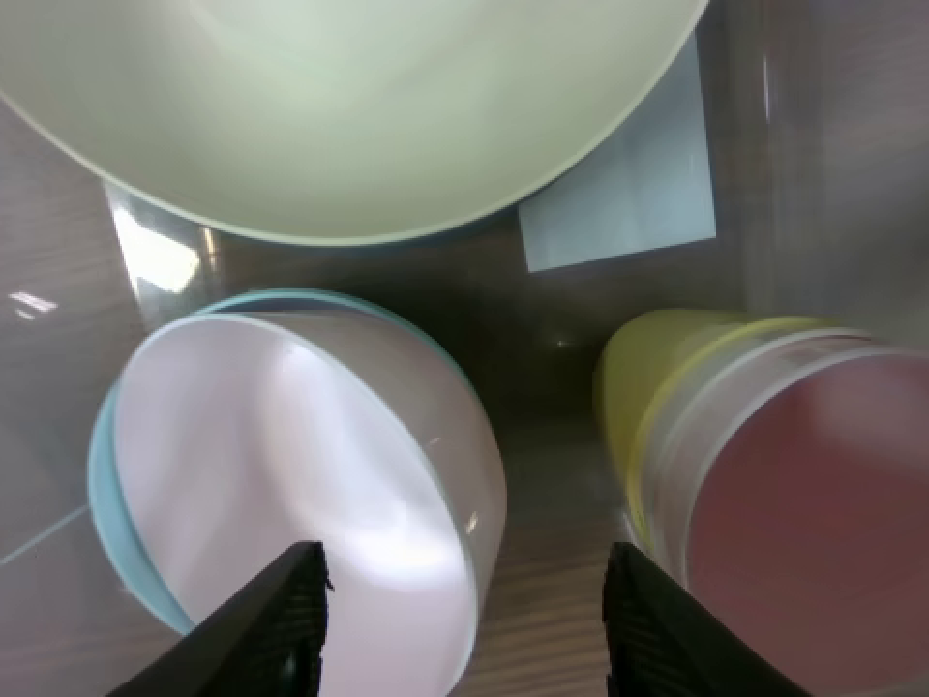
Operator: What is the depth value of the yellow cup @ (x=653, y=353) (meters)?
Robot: 0.181 m
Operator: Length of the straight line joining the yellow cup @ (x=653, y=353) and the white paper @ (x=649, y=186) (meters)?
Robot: 0.080 m
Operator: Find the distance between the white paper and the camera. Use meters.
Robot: 0.230 m
